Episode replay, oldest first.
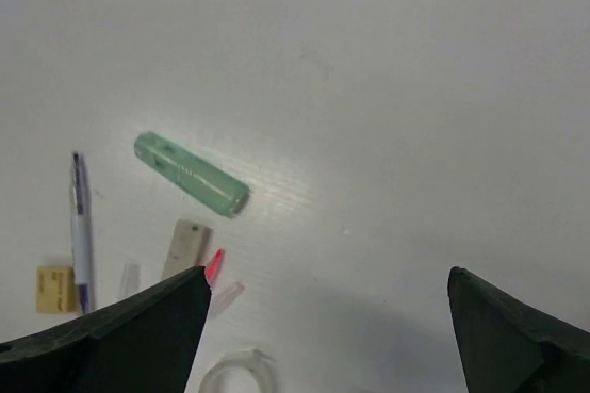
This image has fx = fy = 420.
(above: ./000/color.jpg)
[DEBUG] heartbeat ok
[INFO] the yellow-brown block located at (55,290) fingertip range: 9.4 inches.
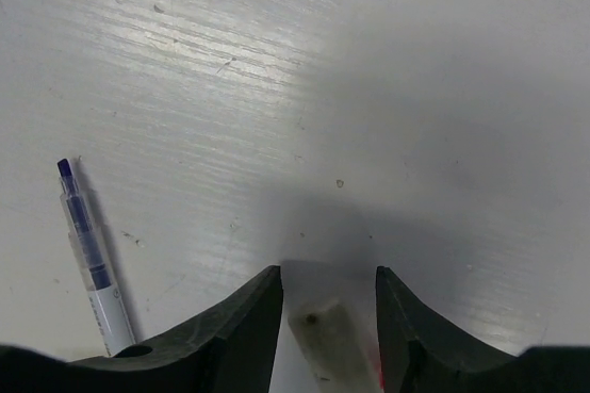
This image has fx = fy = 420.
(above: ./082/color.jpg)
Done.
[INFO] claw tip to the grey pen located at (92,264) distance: 3.3 inches.
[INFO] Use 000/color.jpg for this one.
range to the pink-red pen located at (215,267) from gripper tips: 6.8 inches.
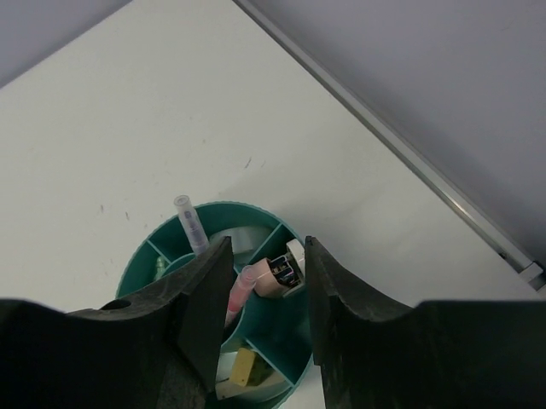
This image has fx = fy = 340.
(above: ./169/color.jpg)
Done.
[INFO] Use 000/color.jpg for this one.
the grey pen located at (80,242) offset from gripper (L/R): Left by 7.1 inches.
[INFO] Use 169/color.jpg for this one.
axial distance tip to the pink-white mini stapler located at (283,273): 0.9 inches.
